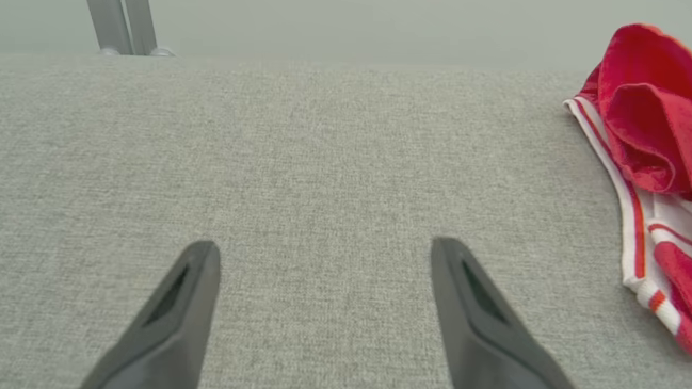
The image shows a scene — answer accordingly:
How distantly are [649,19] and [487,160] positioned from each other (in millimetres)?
539

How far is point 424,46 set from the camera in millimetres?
681

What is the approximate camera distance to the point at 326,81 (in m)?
0.332

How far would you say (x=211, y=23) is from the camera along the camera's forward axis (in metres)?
0.657

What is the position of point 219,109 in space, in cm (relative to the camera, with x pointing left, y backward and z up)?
(7.1, -28.9, 4.7)

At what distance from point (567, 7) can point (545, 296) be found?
56.4 cm

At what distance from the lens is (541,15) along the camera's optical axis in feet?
2.163

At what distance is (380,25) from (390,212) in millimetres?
489

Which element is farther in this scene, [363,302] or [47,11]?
[47,11]

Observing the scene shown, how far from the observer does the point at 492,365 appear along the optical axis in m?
0.081

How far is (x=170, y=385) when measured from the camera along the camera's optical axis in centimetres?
7.7

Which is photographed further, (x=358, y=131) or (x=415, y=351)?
(x=358, y=131)

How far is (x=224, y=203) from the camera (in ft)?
0.723

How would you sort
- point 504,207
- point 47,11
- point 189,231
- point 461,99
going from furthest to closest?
point 47,11 > point 461,99 > point 504,207 > point 189,231

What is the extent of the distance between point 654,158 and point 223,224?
187 millimetres

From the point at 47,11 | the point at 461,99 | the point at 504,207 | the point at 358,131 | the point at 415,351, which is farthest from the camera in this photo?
the point at 47,11

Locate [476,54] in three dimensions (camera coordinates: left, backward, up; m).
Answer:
(-0.164, -0.688, 0.177)

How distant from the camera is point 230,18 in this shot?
652 millimetres

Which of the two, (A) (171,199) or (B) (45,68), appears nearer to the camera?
(A) (171,199)

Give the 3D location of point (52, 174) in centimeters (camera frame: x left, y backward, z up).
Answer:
(13.3, -22.8, 0.9)

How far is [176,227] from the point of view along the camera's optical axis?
206mm

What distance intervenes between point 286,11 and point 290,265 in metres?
0.522

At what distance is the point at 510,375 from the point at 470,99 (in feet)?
0.858
